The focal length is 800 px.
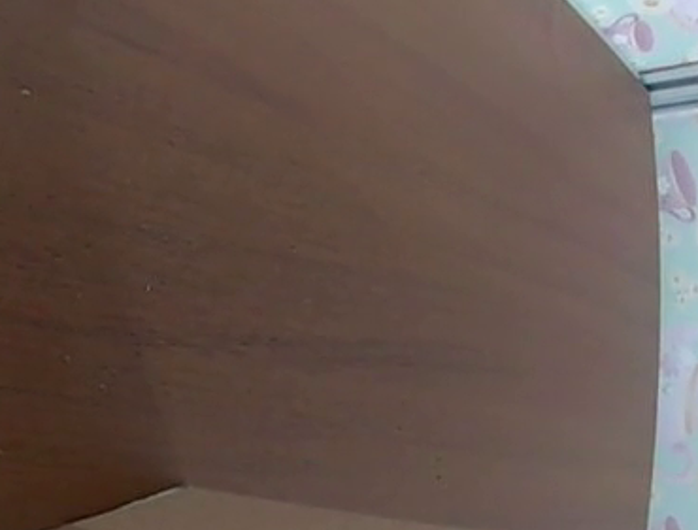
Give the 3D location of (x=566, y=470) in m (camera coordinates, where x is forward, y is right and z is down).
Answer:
(0.448, 0.132, 0.117)

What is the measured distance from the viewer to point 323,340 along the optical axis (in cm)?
29.3

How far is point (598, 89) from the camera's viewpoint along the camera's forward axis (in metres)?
0.540

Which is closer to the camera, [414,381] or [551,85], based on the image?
[414,381]

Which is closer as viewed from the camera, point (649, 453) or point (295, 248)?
point (295, 248)

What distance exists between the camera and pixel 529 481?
41.1 centimetres

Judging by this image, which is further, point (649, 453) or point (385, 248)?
point (649, 453)

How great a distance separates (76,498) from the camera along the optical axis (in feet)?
0.689

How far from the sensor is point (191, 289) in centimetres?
24.8

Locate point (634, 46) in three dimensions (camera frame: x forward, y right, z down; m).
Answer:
(0.650, 0.258, -0.196)

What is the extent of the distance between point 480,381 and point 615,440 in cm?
19.3

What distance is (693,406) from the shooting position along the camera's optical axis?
63.6 cm

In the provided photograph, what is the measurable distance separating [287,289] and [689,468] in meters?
0.495

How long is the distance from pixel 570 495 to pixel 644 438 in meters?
0.143

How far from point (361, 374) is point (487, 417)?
0.101m

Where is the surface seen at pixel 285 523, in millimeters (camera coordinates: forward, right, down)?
(193, -15, 64)

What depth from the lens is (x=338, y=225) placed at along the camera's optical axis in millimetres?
305

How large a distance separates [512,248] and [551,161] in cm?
8.2

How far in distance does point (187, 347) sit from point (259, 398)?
35 mm

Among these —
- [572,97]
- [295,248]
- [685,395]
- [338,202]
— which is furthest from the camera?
[685,395]

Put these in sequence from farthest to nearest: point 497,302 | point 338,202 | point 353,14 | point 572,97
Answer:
point 572,97 > point 497,302 > point 353,14 > point 338,202

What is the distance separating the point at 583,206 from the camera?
19.38 inches

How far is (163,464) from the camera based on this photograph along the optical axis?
0.234m
